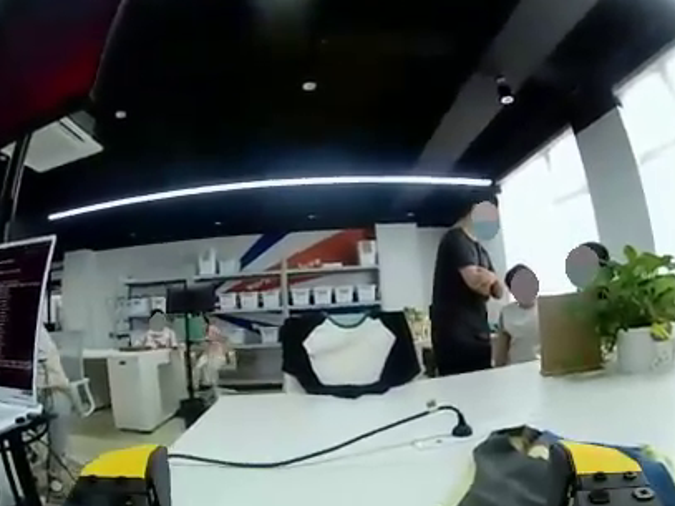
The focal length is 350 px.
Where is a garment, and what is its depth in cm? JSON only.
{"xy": [369, 357], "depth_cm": 119.7}
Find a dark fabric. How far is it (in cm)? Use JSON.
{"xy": [460, 307], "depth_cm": 171.6}
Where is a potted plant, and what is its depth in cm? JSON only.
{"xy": [641, 291], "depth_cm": 72.5}
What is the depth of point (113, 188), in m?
3.41
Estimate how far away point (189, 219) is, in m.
4.92
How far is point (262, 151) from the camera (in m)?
3.39
